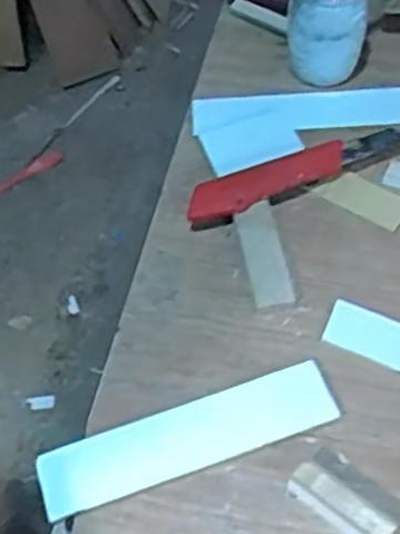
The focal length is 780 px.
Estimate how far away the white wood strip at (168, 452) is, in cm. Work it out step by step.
Endpoints: (40, 491), (328, 387)
True span ≈ 19.2 cm
Span in pixels = √((328 - 40)² + (491 - 387)²) = 306 px
Distance from the camera = focal length × true span / span in pixels = 780 × 19.2 / 306 = 48.9 cm
